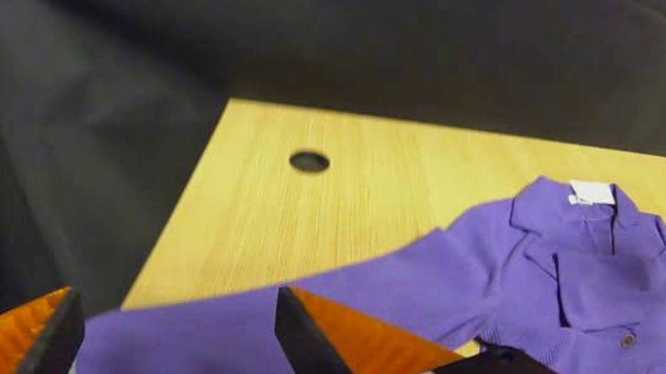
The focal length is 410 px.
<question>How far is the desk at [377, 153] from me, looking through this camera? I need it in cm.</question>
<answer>62.8 centimetres from the camera.</answer>
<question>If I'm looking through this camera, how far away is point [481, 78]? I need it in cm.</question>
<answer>That's 60.9 centimetres.</answer>
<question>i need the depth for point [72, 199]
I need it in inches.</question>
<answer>The camera is 26.1 inches from point [72, 199].</answer>
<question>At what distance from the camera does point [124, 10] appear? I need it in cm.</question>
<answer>It's 49.8 centimetres away.</answer>
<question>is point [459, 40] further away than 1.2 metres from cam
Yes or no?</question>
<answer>No.</answer>
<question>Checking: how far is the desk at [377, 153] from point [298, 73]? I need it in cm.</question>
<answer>18.8 centimetres or so.</answer>
